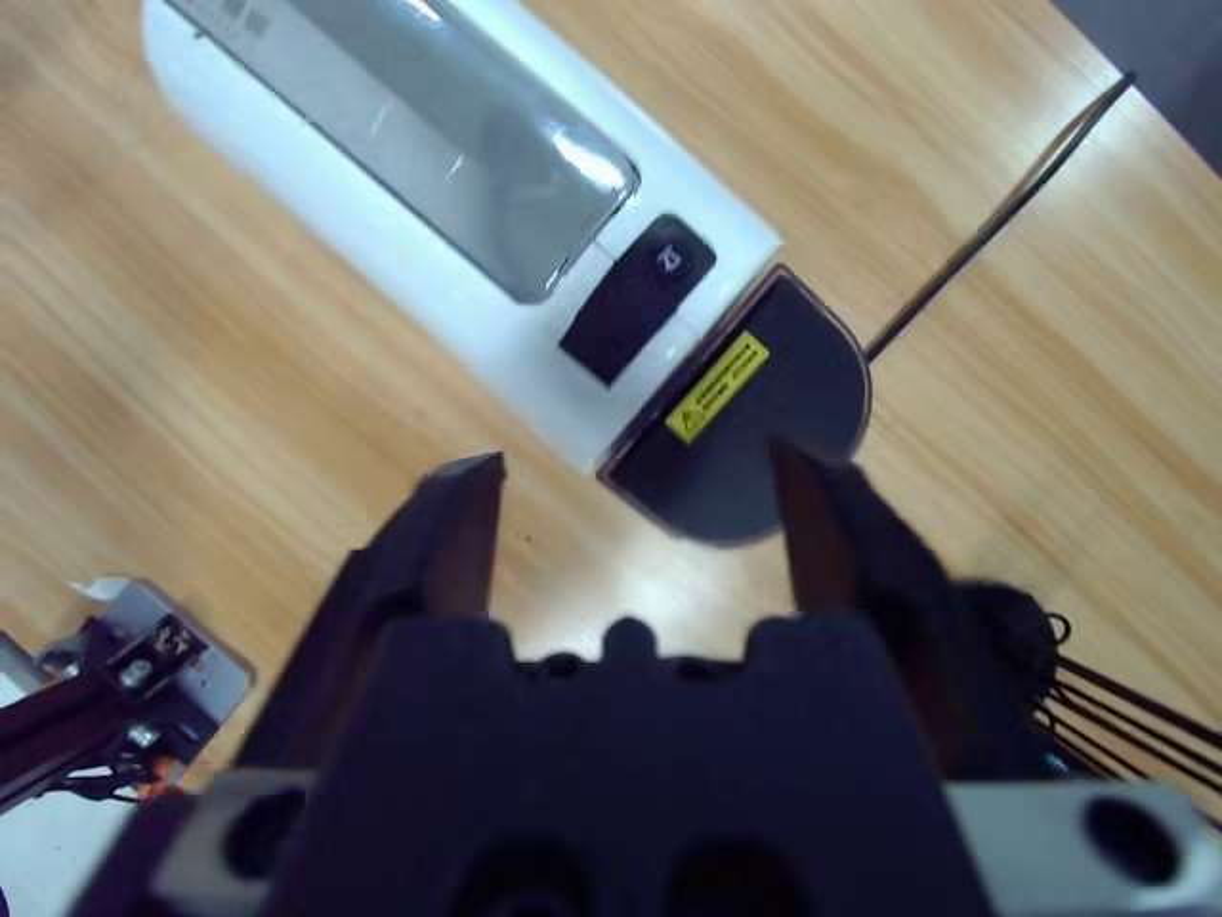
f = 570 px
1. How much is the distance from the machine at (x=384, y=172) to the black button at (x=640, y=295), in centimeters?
8.0cm
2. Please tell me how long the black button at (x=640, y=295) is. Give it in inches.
1.8in
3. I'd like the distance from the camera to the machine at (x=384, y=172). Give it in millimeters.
158mm
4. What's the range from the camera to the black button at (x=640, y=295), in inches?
6.1in
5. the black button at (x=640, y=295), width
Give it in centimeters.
2.0cm
